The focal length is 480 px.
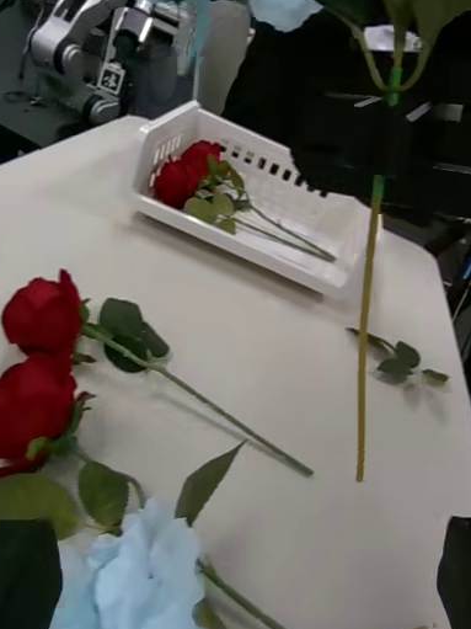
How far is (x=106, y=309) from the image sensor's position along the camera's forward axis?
0.505 metres

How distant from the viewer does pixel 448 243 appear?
129.5 centimetres

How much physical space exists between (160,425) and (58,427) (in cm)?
11.8

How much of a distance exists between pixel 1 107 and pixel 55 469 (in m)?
2.319

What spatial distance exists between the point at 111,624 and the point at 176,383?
26.5 cm

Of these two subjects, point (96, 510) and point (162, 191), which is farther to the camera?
point (162, 191)

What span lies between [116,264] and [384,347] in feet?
1.239

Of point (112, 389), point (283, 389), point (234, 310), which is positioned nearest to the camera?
point (112, 389)

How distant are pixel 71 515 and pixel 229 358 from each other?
241mm

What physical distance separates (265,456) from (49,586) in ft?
1.175

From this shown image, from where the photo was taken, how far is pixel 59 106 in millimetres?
2356

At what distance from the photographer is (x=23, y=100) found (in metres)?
2.399

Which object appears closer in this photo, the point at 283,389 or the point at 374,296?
the point at 283,389

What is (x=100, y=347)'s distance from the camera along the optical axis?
48.6 cm

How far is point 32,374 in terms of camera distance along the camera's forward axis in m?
0.343

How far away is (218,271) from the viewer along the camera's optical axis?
672 mm

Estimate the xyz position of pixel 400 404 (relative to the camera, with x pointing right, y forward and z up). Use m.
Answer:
(0.201, 0.585, -0.109)

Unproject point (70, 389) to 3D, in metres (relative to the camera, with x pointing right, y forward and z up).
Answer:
(-0.118, 0.353, -0.054)

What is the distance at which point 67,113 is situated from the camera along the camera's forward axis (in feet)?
7.810

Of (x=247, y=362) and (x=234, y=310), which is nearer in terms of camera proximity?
(x=247, y=362)

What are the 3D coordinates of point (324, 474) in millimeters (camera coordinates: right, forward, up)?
(84, 462, -152)

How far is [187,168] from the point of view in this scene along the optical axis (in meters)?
0.737

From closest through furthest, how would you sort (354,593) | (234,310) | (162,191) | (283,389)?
(354,593)
(283,389)
(234,310)
(162,191)
